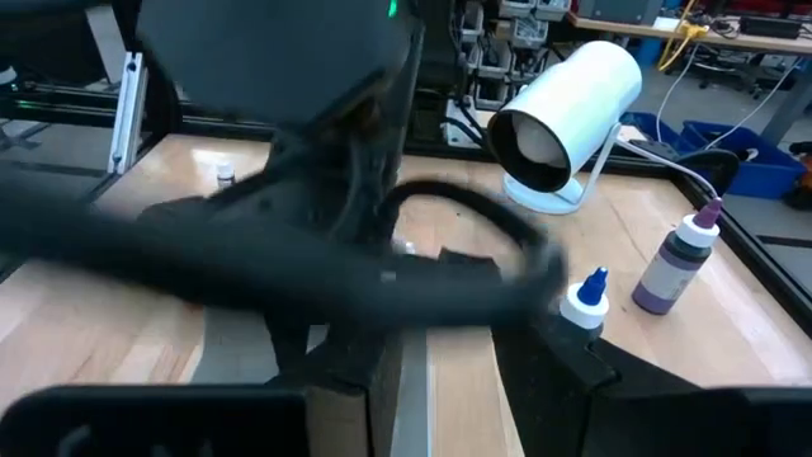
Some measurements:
Determine the length of the small bottle at (683, 253). (Unit: inches) No need to be exact.

Around 5 inches long.

